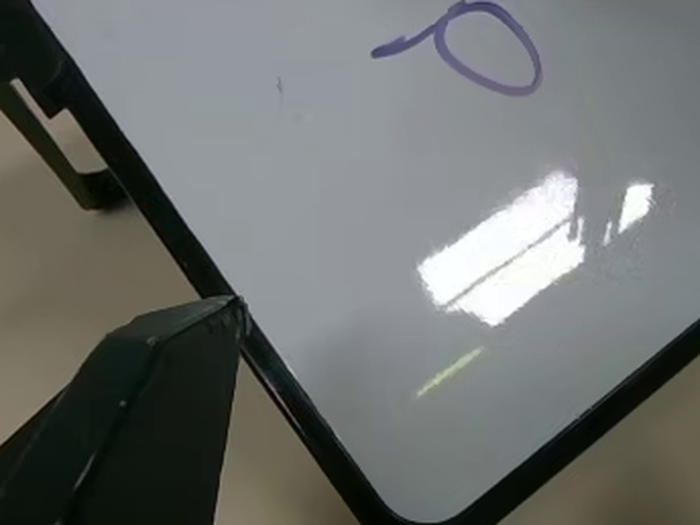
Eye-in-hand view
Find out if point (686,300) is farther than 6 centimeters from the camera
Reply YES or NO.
YES
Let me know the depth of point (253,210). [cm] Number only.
14.5
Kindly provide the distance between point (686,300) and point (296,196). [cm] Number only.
7.3
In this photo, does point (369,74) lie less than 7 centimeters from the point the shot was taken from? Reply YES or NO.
NO
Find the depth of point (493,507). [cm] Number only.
13.0
